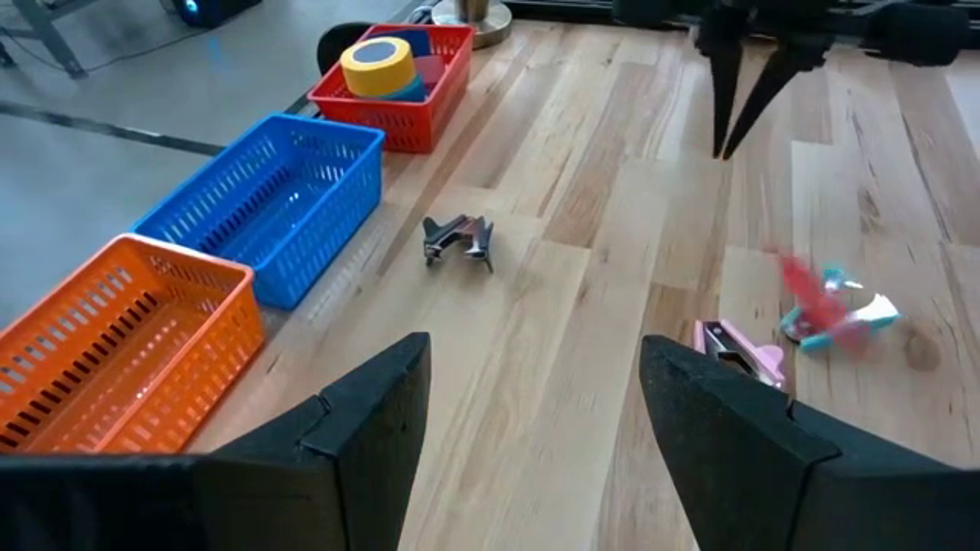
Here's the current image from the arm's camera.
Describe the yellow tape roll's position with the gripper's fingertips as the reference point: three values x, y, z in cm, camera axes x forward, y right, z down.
(30.4, -10.8, -20.4)
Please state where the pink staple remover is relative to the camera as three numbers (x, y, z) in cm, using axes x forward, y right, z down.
(28.1, 13.1, 3.6)
